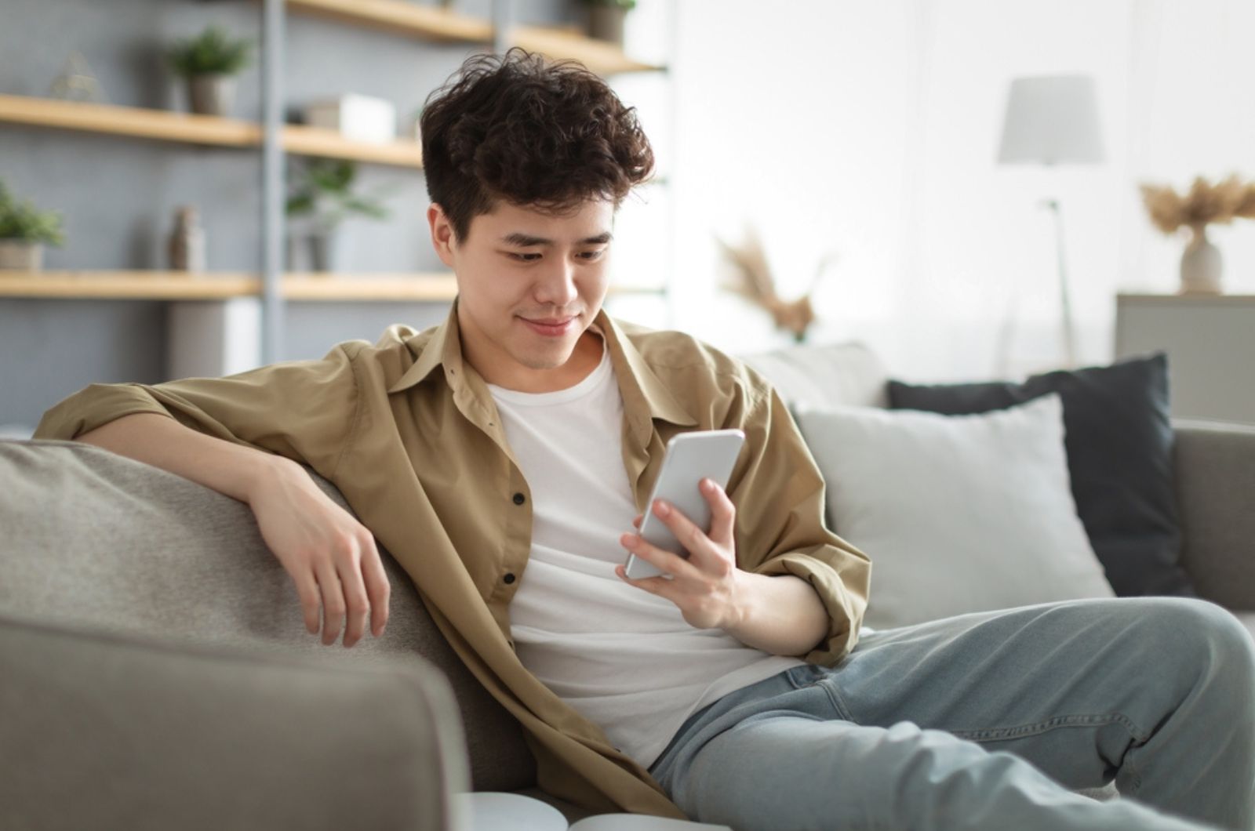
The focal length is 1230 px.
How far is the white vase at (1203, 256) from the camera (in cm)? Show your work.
Endpoints: (1201, 226), (1201, 293)
Actual span ≈ 20.0 cm
Span in the image = 293 - 226 = 67 px
Distance = focal length · actual span / span in the image = 1230 · 20.0 / 67 = 367.2 cm
